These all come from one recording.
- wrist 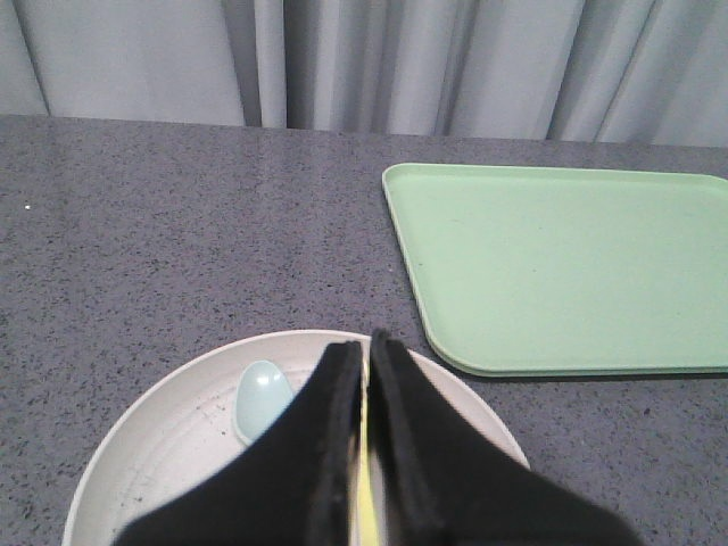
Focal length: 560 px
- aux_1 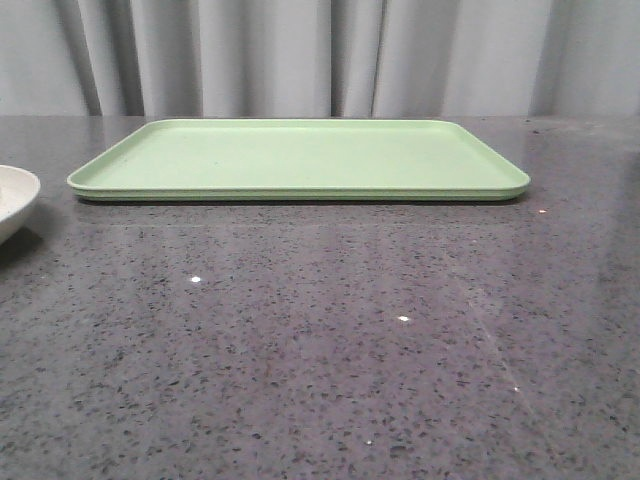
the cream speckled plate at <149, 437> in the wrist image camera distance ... 0.269m
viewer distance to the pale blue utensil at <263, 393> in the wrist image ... 0.295m
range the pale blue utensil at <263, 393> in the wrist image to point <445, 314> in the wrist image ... 0.142m
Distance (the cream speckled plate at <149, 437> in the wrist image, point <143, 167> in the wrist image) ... 0.305m
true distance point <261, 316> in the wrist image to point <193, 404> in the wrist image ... 0.085m
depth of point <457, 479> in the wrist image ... 0.067m
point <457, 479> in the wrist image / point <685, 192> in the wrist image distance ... 0.598m
